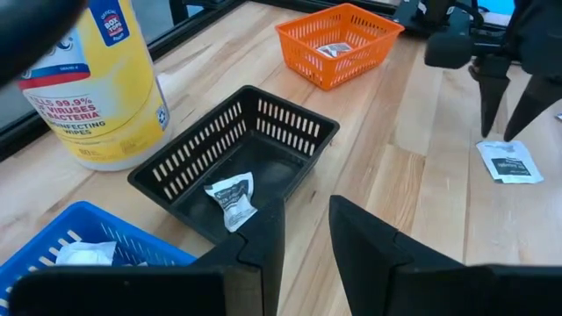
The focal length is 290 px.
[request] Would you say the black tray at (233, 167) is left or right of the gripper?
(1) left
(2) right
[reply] (1)
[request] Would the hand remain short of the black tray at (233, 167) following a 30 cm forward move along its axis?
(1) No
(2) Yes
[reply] (1)
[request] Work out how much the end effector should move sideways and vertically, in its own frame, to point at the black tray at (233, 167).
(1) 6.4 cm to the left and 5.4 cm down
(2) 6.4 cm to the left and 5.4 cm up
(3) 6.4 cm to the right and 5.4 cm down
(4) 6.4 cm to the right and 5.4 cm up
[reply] (1)
